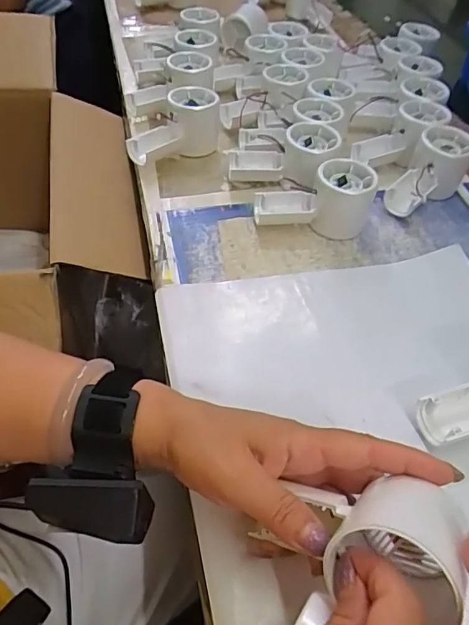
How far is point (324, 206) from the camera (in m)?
0.447
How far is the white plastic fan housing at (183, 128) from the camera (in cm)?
53.3
